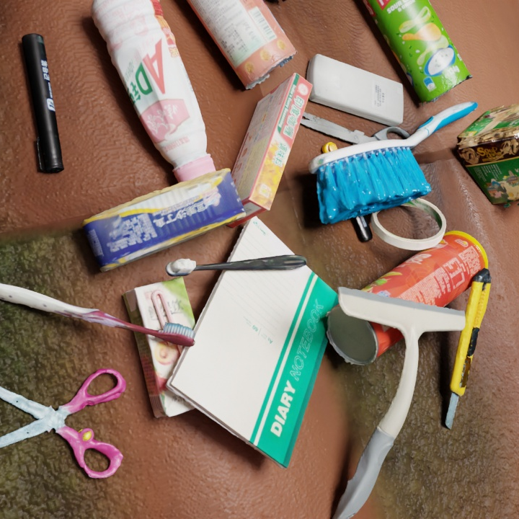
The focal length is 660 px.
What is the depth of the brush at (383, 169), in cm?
78.5
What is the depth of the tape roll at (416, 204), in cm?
77.2
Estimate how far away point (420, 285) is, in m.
0.701
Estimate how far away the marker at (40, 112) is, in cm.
61.8
